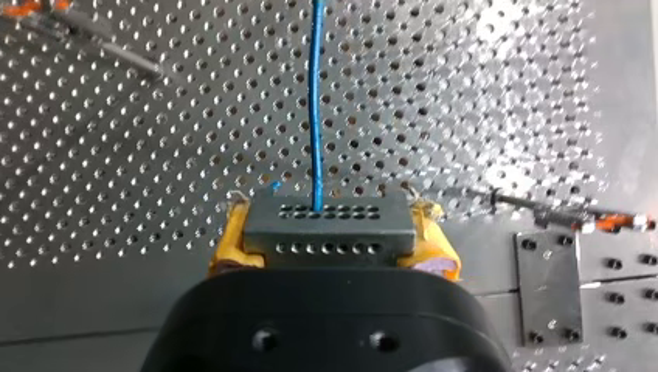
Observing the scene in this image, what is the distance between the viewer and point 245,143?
16.25 inches

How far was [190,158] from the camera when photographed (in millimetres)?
422

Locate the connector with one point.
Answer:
(326, 228)

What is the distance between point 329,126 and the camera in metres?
0.415

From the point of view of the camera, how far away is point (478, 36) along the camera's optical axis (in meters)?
0.394

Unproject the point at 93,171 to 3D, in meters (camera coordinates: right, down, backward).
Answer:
(-0.215, -0.025, -0.426)

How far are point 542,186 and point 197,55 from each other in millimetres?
324

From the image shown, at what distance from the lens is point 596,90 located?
0.403 metres

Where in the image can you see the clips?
(613,225)

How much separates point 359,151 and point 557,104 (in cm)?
17.6

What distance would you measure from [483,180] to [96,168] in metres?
0.348

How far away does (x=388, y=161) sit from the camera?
416 millimetres

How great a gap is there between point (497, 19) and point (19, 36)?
0.417 metres

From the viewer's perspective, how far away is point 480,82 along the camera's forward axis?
1.322 feet

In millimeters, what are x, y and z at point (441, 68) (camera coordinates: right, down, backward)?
(95, -112, -403)

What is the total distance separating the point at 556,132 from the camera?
0.408m

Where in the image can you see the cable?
(315, 101)
